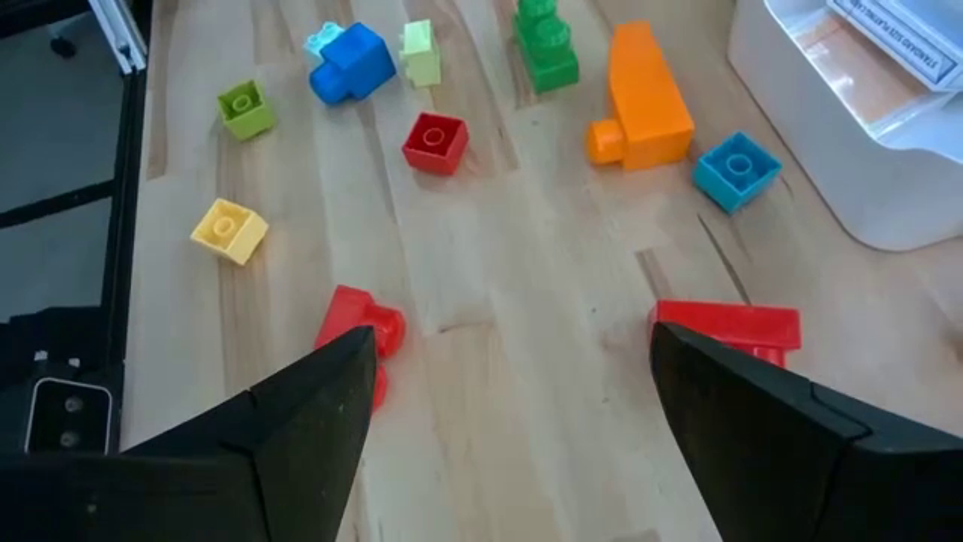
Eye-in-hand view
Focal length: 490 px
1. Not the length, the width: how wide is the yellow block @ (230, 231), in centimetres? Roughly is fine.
4 centimetres, roughly.
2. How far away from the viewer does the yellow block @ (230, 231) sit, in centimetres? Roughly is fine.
Estimated at 31 centimetres.
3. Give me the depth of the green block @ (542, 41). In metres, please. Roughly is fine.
Depth: 0.32 metres.
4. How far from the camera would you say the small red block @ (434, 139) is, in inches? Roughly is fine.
Depth: 13 inches.
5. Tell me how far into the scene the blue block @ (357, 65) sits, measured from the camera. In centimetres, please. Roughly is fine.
35 centimetres or so.
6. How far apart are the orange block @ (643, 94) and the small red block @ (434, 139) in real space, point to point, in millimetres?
About 133 millimetres, straight-line.
